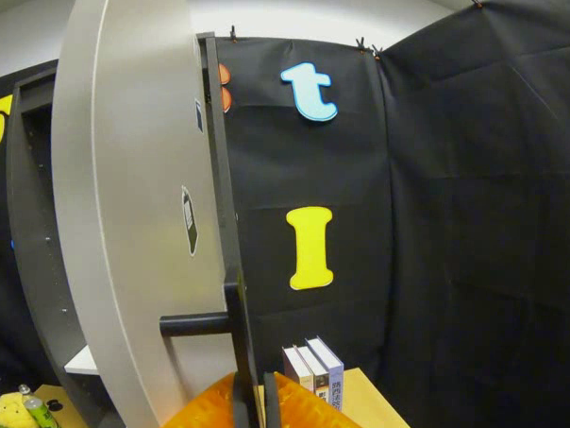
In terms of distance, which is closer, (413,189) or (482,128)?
(482,128)

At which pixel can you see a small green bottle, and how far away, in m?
(41, 413), 0.388 m

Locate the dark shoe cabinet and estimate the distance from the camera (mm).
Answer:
[36, 204], 414 mm

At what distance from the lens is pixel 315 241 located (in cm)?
103.6

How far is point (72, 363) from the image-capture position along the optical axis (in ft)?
1.30

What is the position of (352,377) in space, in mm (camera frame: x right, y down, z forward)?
(212, 540, 776)

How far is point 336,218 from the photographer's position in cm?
105.8

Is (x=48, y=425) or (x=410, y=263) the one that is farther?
(x=410, y=263)

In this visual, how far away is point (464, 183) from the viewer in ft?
2.70

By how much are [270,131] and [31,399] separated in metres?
1.11

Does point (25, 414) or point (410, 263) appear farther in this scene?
point (410, 263)

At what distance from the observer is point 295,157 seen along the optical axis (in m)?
1.01

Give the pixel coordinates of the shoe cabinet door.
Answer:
(125, 204)

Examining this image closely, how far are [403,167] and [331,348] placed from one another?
2.700 feet

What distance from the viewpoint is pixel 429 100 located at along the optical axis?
2.964 ft

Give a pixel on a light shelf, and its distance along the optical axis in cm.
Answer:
[81, 361], 41.2 cm

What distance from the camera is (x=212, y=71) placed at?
396mm

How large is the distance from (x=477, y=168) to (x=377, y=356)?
0.94m

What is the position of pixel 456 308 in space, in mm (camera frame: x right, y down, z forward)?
(571, 333, 860)

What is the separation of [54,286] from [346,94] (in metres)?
1.12

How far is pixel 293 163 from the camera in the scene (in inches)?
39.67
